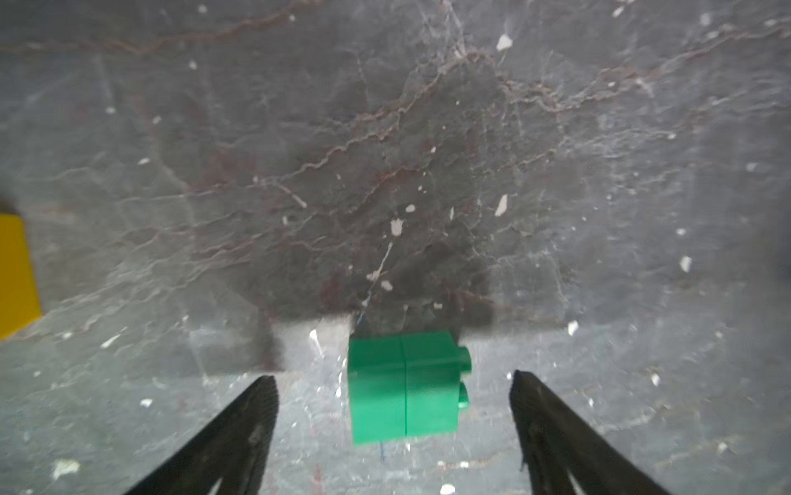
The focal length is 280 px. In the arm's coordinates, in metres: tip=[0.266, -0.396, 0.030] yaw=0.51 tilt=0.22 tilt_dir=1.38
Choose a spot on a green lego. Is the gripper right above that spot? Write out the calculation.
Green lego: pixel (408, 392)
Spot straight below the gripper: (395, 393)
Error right in the image ≈ 0.003 m
Error up in the image ≈ 0.006 m
Image right, in the arm's axes = (cos(yaw), sin(yaw)) = (cos(0.51), sin(0.51)) = (0.873, 0.488)
Image up, in the arm's axes = (-sin(yaw), cos(yaw)) = (-0.488, 0.873)
Move = error right × image right + error up × image up = 0.003 × (0.873, 0.488) + 0.006 × (-0.488, 0.873) = (0.000, 0.007) m
Target = tip + move = (0.266, -0.396) + (0.000, 0.007) = (0.266, -0.389) m
Distance to move = √(0.000² + 0.007²) = 0.007 m
Lined up (within 0.02 m)? 0.007 < 0.02, so yes
